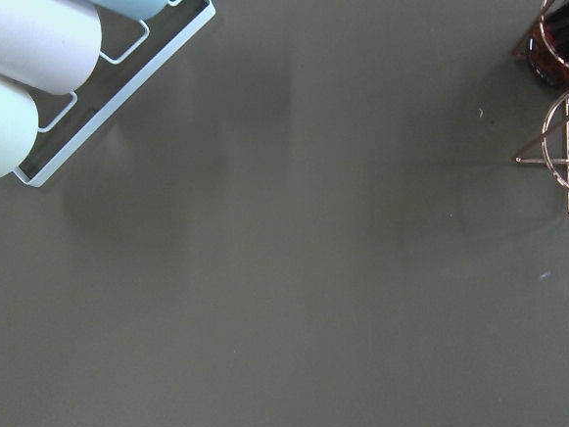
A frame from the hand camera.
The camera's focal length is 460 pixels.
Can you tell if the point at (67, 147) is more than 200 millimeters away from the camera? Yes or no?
Yes.

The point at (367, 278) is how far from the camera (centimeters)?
36.6

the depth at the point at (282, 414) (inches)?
14.1

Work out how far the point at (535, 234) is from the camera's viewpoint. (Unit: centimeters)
35.3

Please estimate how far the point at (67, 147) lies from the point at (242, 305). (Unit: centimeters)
22.1

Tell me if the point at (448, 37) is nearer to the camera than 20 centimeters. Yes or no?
No.

